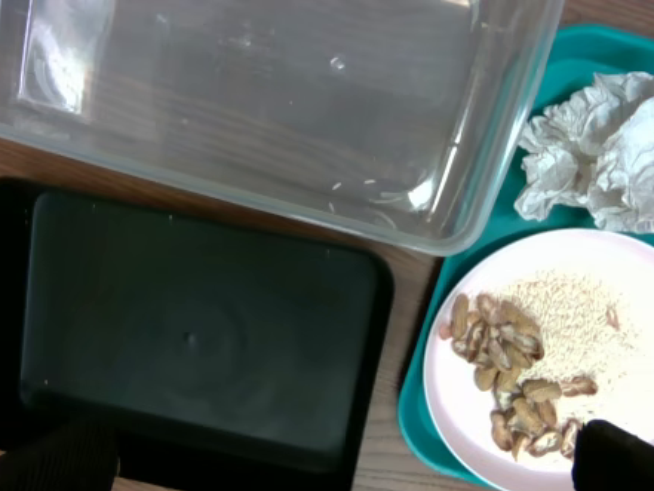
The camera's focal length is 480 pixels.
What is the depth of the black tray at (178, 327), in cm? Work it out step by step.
Physical span ≈ 18.5 cm
Opposite edges: (136, 480), (190, 219)
Span in the image = √((190 - 136)² + (480 - 219)²) = 267 px
Depth = focal length × physical span / span in the image = 480 × 18.5 / 267 = 33.3 cm
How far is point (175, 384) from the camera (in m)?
0.353
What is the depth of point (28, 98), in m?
0.321
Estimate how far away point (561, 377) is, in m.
0.317
